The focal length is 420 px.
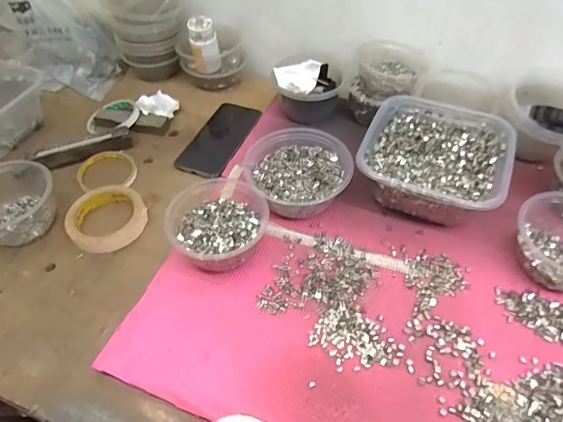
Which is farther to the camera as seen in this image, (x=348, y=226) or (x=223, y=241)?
(x=348, y=226)

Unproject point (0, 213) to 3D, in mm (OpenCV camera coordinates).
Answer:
(-373, 3, 555)

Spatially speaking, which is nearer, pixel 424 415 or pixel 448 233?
pixel 424 415

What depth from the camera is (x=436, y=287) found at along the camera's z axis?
0.473 meters

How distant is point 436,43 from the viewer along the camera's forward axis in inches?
24.68

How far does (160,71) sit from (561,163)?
25.62 inches

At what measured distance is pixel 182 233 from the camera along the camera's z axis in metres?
0.481

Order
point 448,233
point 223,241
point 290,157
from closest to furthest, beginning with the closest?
point 223,241 → point 448,233 → point 290,157

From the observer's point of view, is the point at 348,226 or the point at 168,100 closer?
the point at 348,226

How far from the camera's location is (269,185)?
519 mm

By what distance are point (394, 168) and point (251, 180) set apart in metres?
0.185

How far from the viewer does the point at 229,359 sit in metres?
0.430

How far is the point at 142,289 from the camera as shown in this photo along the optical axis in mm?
487

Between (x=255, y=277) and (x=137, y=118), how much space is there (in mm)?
349

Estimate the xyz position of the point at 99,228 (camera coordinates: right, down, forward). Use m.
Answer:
(-0.243, 0.023, 0.557)

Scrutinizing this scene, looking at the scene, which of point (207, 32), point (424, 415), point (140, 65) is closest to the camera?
point (424, 415)

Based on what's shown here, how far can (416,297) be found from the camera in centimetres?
46.5

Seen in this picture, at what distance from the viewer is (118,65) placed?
0.777 meters

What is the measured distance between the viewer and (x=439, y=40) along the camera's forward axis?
62.3 centimetres

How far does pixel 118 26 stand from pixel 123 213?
33.9cm

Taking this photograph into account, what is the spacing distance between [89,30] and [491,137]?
0.664 metres

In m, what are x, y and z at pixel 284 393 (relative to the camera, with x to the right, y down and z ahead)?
(0.003, 0.178, 0.408)

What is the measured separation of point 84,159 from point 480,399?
0.593 metres
